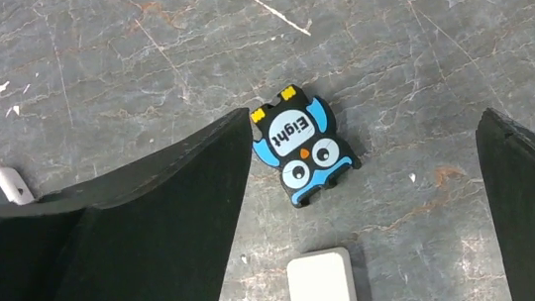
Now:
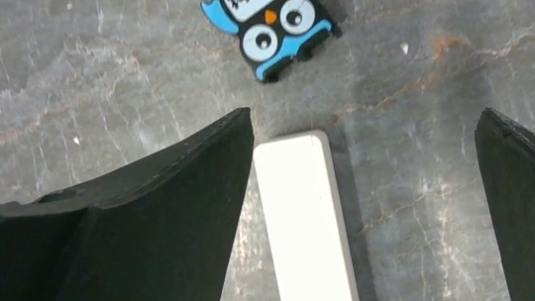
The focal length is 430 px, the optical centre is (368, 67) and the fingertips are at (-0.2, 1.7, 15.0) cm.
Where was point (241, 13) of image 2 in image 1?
[282, 150]
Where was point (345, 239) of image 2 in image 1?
out of view
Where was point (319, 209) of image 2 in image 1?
out of view
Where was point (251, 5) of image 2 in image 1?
[290, 144]
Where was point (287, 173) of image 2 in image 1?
[315, 284]
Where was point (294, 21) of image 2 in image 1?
[323, 157]
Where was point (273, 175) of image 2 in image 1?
[304, 286]
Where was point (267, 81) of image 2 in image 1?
[300, 206]
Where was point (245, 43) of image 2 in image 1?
[284, 173]
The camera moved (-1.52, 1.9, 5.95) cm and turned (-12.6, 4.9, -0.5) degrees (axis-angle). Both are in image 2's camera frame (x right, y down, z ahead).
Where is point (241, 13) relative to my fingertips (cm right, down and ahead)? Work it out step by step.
Same point in image 1: (282, 150)
Lens distortion: small
With the camera's turn undone = (282, 150) rotated by (12.6, -4.9, 0.5) degrees = (244, 54)
Disparity in y = 54 - 13 = 41 px
Pixels from centre = 54 - 67 = -13 px
Depth = (focal length × move down - pixels from centre × move ahead) / disparity = (430 × 1.9 - (-13) × 5.95) / 41 = (817 - (-77.35)) / 41 = 894.35 / 41 = 21.8 cm
Right of the camera = (x - centre x) × depth / focal length = (241 - 368) × 21.8 / 430 = -6.4 cm
Down from the camera = (y - centre y) × depth / focal length = (13 - 67) × 21.8 / 430 = -2.7 cm
From the fingertips = (right, down, depth) - fingertips = (-6.4, -2.7, 21.8) - (-0.2, 1.7, 15.0) = (-6.2, -4.4, 6.8) cm
Would the fingertips close on that exact spot? no
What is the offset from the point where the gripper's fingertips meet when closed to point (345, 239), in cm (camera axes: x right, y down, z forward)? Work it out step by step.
Same point in image 1: out of view, so can't triangulate
Depth ≈ 21.6 cm
Right of the camera = (x - centre x) × depth / focal length = (345 - 368) × 21.6 / 430 = -1.2 cm
Down from the camera = (y - centre y) × depth / focal length = (239 - 67) × 21.6 / 430 = 8.6 cm
From the fingertips = (right, down, depth) - fingertips = (-1.2, 8.6, 21.6) - (-0.2, 1.7, 15.0) = (-1.0, 6.9, 6.6) cm
Would the fingertips close on that exact spot? no
